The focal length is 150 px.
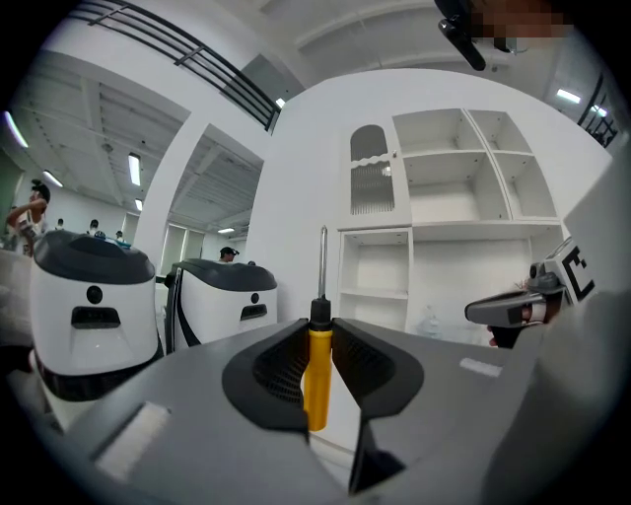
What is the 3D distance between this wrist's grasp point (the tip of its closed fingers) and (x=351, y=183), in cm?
63.3

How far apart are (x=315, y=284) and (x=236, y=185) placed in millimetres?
2561

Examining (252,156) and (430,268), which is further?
(252,156)

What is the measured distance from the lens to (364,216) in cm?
56.5

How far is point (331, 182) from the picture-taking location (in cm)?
97.0

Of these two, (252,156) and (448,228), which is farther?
(252,156)

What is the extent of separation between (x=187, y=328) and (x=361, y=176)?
40.39 inches

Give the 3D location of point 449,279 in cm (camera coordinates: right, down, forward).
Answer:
(60.9, 13.9, 55.0)

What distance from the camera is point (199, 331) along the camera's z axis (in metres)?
0.483

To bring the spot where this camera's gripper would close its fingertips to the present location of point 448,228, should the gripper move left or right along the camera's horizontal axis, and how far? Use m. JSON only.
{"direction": "right", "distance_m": 0.469}

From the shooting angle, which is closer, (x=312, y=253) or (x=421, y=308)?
(x=421, y=308)

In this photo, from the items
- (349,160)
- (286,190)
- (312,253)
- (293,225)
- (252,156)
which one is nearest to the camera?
(349,160)

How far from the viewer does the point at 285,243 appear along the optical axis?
1.118 meters

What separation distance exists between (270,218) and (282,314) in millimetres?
805

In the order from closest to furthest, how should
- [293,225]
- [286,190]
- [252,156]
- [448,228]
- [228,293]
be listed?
1. [448,228]
2. [228,293]
3. [293,225]
4. [286,190]
5. [252,156]

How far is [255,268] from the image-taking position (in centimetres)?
72.4

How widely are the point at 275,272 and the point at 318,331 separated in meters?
1.078

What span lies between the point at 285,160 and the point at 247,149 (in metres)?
0.506

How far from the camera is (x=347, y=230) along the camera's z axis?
604 mm

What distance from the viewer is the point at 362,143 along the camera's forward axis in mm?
626

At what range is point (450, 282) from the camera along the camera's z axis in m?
0.545

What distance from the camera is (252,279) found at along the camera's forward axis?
2.265 feet

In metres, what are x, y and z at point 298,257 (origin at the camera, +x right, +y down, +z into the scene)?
(-0.133, 0.057, 1.025)

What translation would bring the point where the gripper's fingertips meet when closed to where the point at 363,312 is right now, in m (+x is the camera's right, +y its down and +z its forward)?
(0.235, 0.278, 0.626)

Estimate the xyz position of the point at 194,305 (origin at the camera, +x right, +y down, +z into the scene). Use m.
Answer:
(-0.530, 0.241, 0.514)

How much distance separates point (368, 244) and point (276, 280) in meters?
0.730

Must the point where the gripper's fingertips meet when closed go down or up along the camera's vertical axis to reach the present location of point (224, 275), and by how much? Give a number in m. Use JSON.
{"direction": "down", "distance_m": 0.062}
